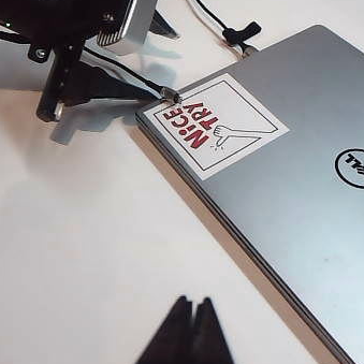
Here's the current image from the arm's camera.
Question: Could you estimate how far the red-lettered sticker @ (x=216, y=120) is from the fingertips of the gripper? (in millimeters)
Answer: approx. 328 millimeters

